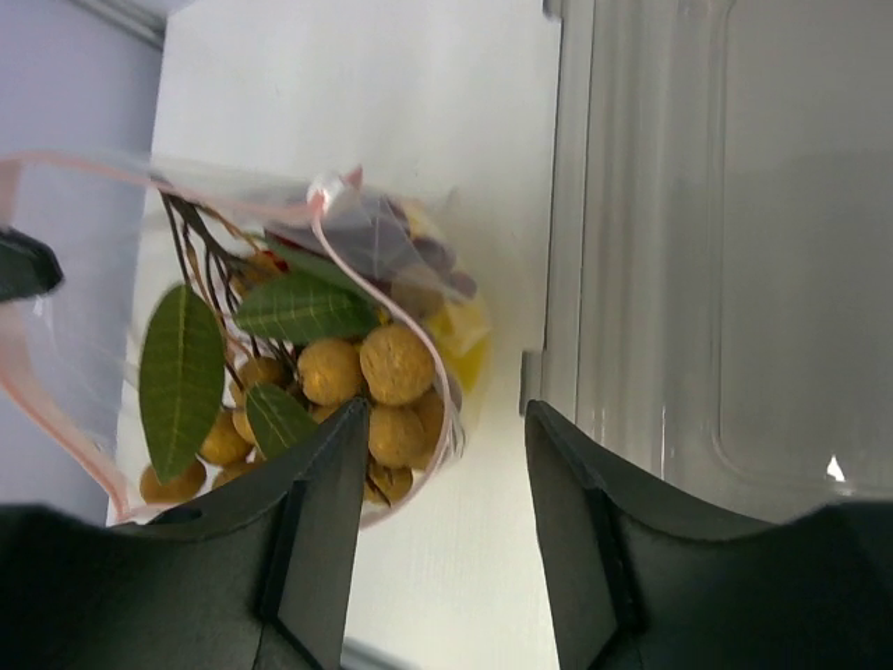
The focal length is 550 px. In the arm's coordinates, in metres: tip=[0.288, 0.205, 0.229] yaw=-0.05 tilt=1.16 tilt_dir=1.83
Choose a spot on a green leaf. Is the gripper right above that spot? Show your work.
Green leaf: at (182, 366)
Spot straight below the gripper: (663, 428)
Offset right in the image: about -0.092 m
Offset up in the image: about 0.018 m
Image right, in the arm's axes = (cos(yaw), sin(yaw)) = (cos(-0.05), sin(-0.05)) = (0.999, -0.050)
Image up, in the arm's axes = (-sin(yaw), cos(yaw)) = (0.050, 0.999)
Move = offset right * image right + offset up * image up = -0.092 * (0.999, -0.050) + 0.018 * (0.050, 0.999) = (-0.091, 0.023) m
Goal = tip + move = (0.288, 0.205) + (-0.091, 0.023) = (0.197, 0.228) m
Distance to move = sqrt((-0.091)^2 + 0.023^2) = 0.094 m
Lined up (within 0.02 m)? 0.094 >= 0.02, so no
